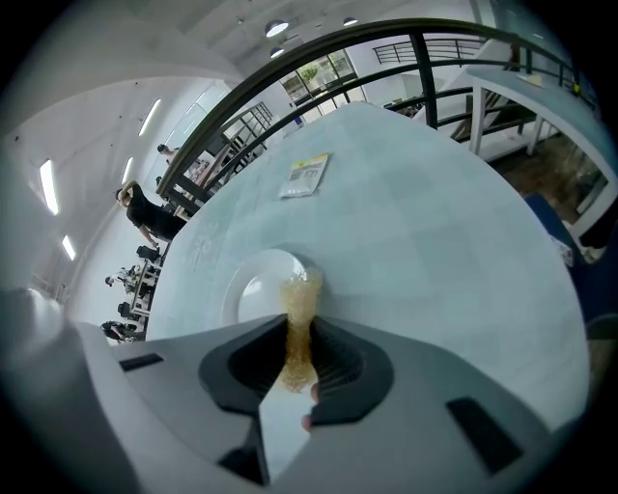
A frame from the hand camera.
Is point (387, 246) nearer to the camera than the white plate @ (253, 286), or the other way round?

point (387, 246)

Is point (405, 125) nearer to the camera than point (407, 197), or the other way round?

point (407, 197)

Is point (176, 245) nearer to the camera than point (284, 168), or the other way round?

point (284, 168)

Is point (245, 198) nearer to the camera than point (365, 255), or the other way round?

point (365, 255)

Estimate the real-world distance between the white plate @ (253, 286) and point (176, 245). I need it in inches. Don't use digits.

thirty inches

